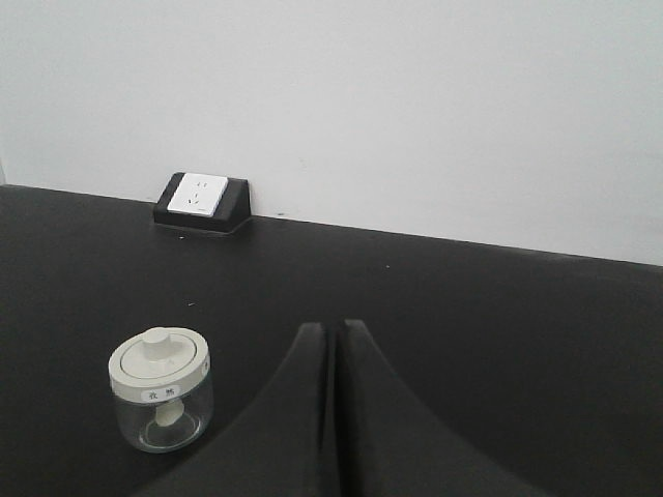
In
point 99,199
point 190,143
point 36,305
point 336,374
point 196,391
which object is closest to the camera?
point 336,374

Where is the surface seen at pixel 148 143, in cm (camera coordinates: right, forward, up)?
(-33.4, 94.6, 16.9)

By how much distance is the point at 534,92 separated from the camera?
0.718m

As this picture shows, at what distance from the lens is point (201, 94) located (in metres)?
0.873

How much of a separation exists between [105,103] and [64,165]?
178 millimetres

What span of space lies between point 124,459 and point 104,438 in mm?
35

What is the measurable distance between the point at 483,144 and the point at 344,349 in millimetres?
719

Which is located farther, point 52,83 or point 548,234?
point 52,83

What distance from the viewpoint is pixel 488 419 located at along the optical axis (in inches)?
18.66

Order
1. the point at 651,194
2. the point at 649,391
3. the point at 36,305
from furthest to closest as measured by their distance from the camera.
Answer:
the point at 651,194 > the point at 36,305 > the point at 649,391

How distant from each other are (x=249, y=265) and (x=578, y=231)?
50.2 centimetres

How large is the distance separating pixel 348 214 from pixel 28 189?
675 mm

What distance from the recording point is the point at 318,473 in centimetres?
6.5

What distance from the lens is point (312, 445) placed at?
0.232 feet

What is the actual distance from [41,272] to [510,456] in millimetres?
648

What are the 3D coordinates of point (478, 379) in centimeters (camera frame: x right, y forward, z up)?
(15.2, 52.5, -14.9)

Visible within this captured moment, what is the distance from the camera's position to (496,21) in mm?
693

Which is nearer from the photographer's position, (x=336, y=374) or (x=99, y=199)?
(x=336, y=374)

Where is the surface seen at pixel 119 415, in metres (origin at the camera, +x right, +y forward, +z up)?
(-0.172, 0.423, -0.149)

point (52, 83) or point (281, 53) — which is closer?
point (281, 53)

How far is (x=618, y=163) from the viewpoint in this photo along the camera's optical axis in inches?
28.59

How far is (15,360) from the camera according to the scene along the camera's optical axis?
1.809 ft

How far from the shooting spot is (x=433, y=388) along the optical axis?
512mm
